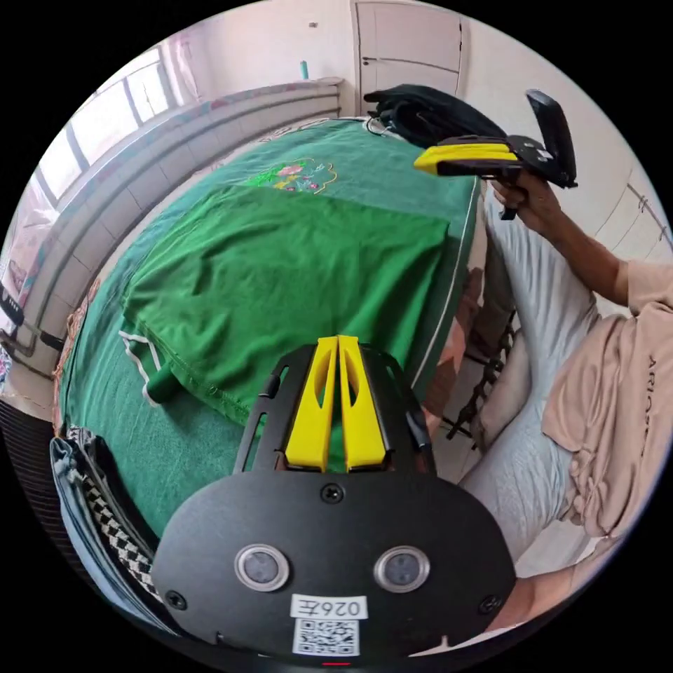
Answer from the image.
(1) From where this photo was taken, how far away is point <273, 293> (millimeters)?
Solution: It's about 218 mm away.
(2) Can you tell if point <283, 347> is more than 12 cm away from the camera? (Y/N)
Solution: Y
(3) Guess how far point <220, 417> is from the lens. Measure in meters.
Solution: Roughly 0.186 m.
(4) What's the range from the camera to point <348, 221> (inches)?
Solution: About 10.9 in from the camera.
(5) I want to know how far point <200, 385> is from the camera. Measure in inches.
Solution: 7.1 in from the camera.
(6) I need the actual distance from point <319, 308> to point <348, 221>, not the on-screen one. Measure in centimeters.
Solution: It's about 16.9 cm.
